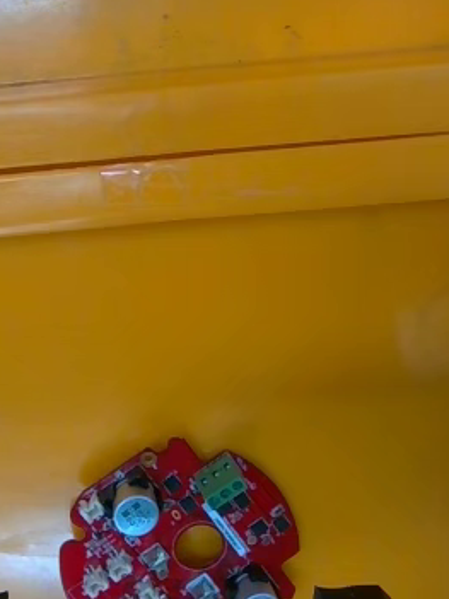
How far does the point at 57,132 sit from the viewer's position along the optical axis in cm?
15.2

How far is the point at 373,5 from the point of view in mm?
210

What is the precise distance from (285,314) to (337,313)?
1.8cm

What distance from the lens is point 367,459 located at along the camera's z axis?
0.260 m

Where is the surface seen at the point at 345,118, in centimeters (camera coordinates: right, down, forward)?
(2.8, -4.1, 15.6)

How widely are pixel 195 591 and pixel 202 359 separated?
0.304ft

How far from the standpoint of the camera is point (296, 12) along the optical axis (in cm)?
20.9

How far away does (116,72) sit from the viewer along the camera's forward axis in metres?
0.210

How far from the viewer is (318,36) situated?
211 millimetres

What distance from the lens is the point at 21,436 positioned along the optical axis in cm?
24.7

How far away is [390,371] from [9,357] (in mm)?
138

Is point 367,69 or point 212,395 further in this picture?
point 212,395

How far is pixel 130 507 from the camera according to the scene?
0.229 metres

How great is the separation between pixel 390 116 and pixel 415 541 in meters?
0.185

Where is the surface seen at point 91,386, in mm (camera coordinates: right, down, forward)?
(-49, 32, 242)

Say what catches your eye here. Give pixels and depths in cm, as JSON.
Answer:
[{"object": "circuit board", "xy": [183, 552], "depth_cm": 25.8}]

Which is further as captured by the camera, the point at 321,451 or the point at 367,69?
the point at 321,451
